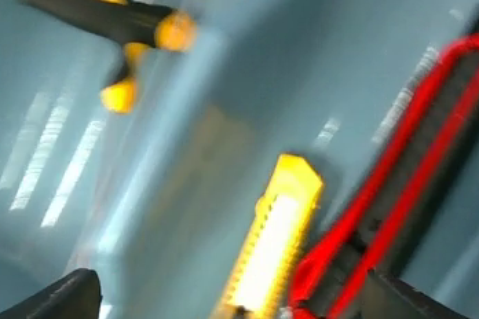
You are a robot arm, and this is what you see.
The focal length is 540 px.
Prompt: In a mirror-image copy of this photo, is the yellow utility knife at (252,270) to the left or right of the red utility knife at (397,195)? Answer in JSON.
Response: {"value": "right"}

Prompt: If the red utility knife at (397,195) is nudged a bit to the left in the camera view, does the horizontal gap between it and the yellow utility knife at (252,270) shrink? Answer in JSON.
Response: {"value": "yes"}

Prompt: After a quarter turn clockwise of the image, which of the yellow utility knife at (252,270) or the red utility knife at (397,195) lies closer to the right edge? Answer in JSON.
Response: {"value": "the red utility knife"}

